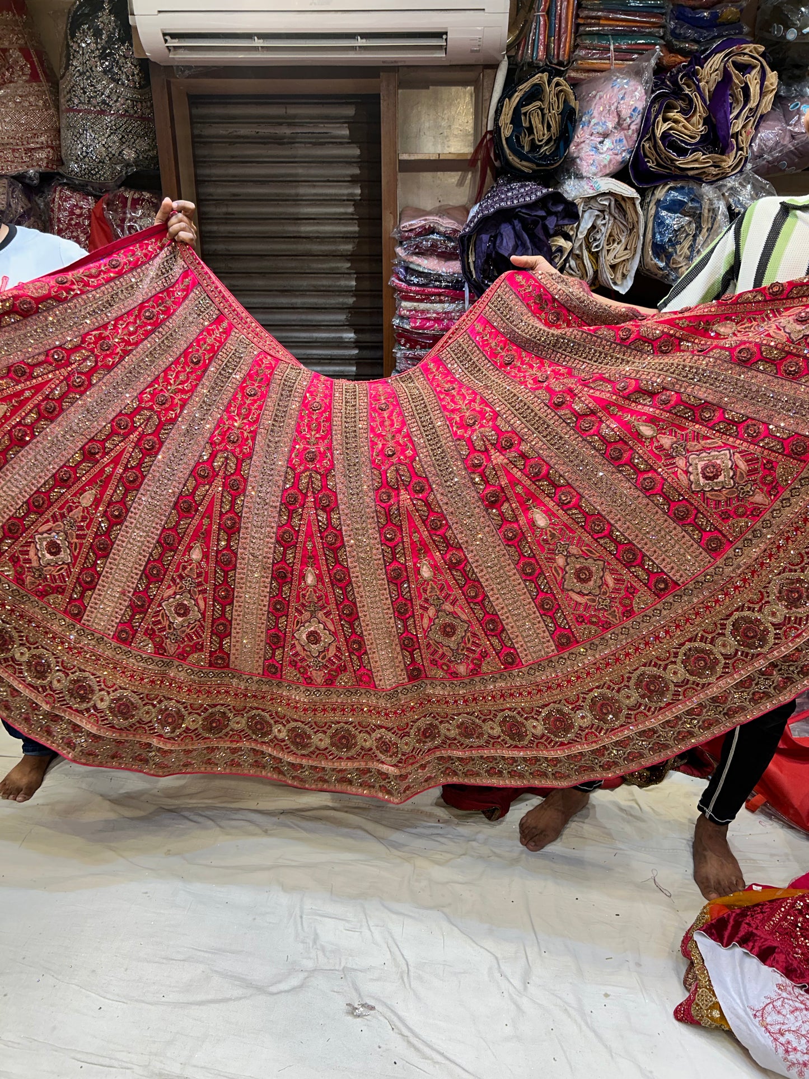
Prompt: What is the longest dimension of the air conditioner vent louver at x=308, y=45?
(a) 4.3 feet
(b) 8.6 feet
(c) 2.2 feet
Response: (c) 2.2 feet

